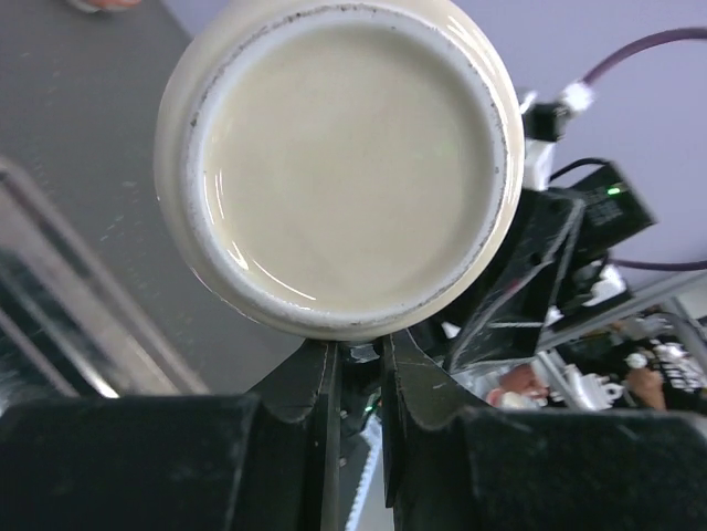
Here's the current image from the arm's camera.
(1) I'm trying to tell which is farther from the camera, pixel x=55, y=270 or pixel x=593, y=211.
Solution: Pixel x=55, y=270.
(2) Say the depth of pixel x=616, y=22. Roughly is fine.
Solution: 582 millimeters.
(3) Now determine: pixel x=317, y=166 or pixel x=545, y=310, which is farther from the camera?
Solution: Pixel x=545, y=310.
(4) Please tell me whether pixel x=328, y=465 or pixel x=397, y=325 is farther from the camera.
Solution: Pixel x=397, y=325.
